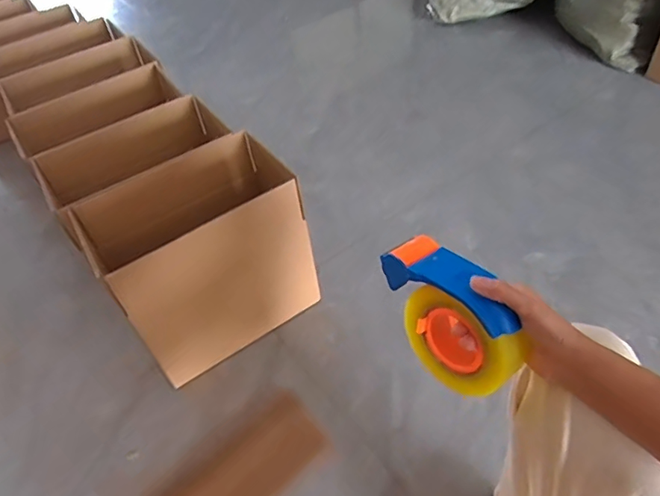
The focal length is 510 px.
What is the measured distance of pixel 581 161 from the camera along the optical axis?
1.292 meters

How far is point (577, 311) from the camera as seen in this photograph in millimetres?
1073

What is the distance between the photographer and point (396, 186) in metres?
1.353

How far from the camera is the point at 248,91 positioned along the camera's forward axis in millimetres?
1879

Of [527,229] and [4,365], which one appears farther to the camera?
[527,229]

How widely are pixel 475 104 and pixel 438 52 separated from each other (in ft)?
1.079

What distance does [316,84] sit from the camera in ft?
6.041

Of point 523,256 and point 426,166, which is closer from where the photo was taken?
point 523,256

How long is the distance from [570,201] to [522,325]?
88.2 centimetres

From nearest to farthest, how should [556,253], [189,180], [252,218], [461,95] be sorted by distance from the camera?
[252,218] < [189,180] < [556,253] < [461,95]

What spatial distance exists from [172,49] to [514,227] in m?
1.687

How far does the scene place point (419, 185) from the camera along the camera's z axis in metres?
1.341

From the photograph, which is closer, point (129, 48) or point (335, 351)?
point (335, 351)

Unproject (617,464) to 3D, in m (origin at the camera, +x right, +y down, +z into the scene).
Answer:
(0.253, 0.191, 0.449)

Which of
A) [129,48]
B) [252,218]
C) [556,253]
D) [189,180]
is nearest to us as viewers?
[252,218]

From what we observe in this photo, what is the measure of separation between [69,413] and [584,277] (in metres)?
1.035

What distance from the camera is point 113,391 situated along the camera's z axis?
936mm

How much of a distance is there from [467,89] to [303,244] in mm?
858

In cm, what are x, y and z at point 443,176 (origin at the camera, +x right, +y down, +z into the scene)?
(29.5, -18.6, 132.6)

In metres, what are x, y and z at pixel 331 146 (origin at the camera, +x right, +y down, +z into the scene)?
(0.003, -0.282, 1.418)

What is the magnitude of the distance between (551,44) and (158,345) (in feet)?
5.016

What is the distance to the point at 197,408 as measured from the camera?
968 mm

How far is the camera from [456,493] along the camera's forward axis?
32.34 inches
